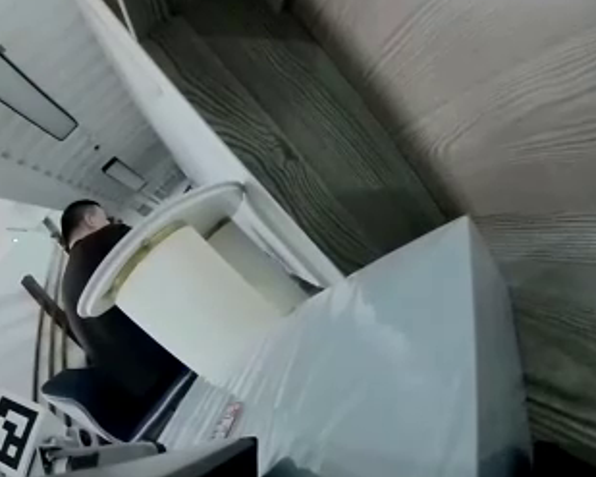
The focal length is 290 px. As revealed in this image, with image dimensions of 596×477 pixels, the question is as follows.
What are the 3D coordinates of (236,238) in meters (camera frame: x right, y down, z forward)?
(-0.282, -0.003, 1.405)

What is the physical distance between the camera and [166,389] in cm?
103.5

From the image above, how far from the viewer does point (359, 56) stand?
24.9 centimetres

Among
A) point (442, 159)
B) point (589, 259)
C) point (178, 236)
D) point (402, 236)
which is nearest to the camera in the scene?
point (589, 259)

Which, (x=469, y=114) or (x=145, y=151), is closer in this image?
(x=469, y=114)

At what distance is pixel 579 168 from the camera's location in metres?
0.132

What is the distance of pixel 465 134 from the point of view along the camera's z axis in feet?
0.676

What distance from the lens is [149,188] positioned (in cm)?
472.0

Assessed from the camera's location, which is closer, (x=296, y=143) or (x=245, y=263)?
(x=296, y=143)

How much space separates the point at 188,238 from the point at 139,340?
1.722 ft

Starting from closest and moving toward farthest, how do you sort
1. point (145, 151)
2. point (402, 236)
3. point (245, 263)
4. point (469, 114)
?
point (469, 114) < point (402, 236) < point (245, 263) < point (145, 151)

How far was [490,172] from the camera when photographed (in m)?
0.207

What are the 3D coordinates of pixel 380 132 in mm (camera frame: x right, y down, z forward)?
(76, -107, 283)

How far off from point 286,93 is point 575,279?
0.275m

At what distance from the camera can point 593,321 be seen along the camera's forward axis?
8.7 centimetres

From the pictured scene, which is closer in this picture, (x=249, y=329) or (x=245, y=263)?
(x=249, y=329)

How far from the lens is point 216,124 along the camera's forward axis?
0.266 metres

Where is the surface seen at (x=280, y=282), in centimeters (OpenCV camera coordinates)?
(-8.9, 21.4, 146.5)

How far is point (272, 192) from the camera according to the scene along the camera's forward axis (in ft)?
0.892

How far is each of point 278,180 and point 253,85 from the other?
0.295ft

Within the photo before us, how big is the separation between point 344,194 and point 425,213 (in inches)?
3.49

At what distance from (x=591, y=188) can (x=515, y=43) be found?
0.104 meters

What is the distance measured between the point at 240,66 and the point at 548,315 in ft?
1.019
